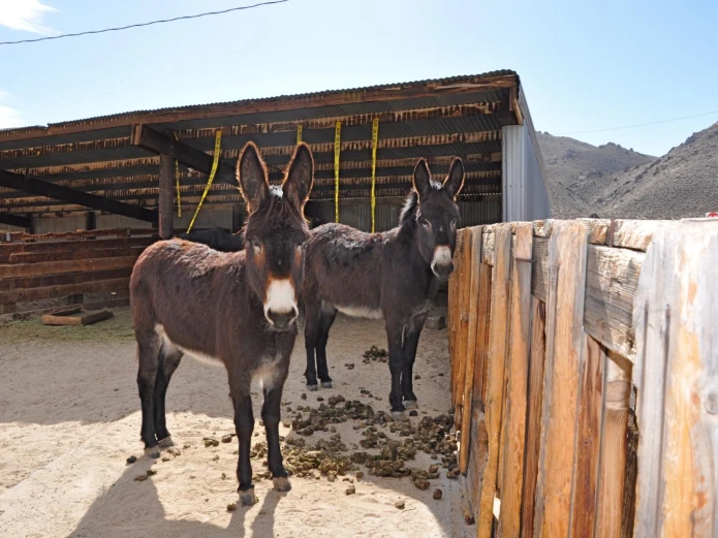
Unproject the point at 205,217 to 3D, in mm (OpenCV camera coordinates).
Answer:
(-6028, -2025, 18413)

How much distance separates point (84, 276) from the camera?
11680mm

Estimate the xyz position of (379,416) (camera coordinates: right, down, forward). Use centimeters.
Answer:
(23, 167, 533)

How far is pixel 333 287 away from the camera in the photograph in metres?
6.92

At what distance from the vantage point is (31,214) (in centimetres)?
2113

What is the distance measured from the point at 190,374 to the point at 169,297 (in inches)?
118

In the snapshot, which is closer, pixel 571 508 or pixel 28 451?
pixel 571 508

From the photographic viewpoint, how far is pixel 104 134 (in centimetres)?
1083

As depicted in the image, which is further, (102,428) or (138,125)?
(138,125)

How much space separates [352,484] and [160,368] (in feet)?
7.26

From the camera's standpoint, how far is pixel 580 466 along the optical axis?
1583 millimetres

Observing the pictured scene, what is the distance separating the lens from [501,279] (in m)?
2.92

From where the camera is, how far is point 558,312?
1.77 meters

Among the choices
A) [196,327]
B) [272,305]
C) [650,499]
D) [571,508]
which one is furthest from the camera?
[196,327]

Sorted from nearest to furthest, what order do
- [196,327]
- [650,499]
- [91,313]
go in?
[650,499]
[196,327]
[91,313]

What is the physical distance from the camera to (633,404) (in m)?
2.16

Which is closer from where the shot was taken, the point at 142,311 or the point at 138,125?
the point at 142,311

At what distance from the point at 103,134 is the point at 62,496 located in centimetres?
933

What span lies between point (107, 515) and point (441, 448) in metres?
2.85

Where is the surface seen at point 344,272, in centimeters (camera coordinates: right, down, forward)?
(-21, 4, 683)

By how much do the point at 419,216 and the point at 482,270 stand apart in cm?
180

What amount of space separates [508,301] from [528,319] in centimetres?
42

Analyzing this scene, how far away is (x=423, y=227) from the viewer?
5.62m
